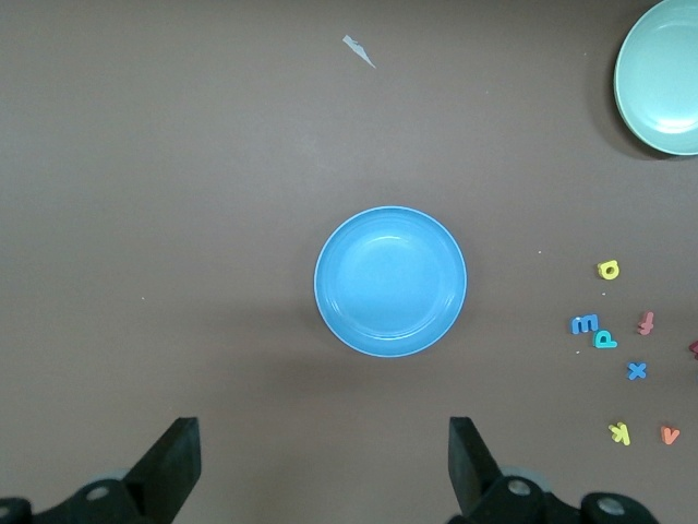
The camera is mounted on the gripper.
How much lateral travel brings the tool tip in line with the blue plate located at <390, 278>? right: 6.1 centimetres
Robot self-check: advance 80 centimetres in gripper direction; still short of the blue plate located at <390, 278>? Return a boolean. false
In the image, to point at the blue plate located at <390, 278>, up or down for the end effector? up
